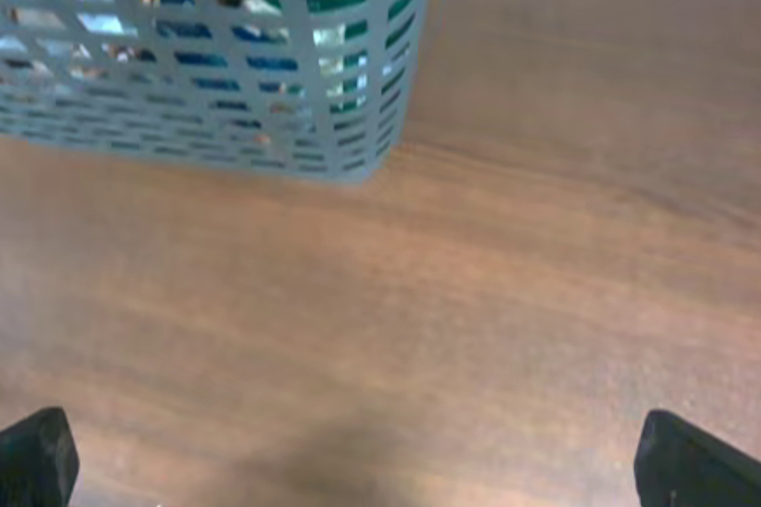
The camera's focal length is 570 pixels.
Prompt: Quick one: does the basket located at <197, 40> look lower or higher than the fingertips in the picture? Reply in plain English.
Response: The basket located at <197, 40> is higher in the picture.

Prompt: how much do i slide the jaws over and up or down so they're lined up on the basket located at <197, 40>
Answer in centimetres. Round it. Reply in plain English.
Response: Correction is 7 centimeters left and 4 centimeters up.

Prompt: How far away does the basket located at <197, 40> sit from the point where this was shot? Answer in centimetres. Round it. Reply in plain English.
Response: About 26 centimeters from the camera.

